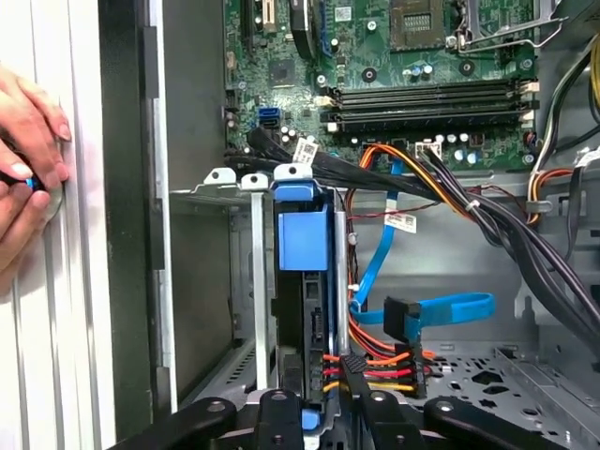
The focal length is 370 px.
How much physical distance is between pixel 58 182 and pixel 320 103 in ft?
0.83

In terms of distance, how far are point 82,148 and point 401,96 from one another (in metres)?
0.30

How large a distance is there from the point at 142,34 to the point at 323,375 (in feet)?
0.56

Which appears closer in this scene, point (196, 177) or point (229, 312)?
point (196, 177)

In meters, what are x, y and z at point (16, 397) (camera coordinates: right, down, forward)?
(-0.284, 0.171, 0.372)

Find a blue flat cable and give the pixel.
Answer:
[441,309]

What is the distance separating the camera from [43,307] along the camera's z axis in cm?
36.6

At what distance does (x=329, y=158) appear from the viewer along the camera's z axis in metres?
0.24

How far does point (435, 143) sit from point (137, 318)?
22.6 cm

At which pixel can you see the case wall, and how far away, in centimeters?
[127, 216], 16.1 centimeters

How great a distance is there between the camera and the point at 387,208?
0.26m

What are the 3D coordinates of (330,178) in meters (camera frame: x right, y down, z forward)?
(0.022, -0.033, 0.246)

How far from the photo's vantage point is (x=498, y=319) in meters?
0.31

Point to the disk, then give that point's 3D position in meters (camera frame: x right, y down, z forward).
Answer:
[306, 281], at (0.004, 0.024, 0.172)

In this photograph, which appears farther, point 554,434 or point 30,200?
point 30,200

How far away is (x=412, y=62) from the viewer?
29.4 centimetres

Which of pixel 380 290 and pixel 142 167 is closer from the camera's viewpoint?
pixel 142 167

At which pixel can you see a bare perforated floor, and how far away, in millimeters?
(506, 375), 264 millimeters

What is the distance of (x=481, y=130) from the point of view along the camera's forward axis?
0.940 feet

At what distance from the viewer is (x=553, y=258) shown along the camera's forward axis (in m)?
0.21

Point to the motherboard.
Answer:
(423,74)

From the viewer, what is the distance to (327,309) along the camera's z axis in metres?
0.18
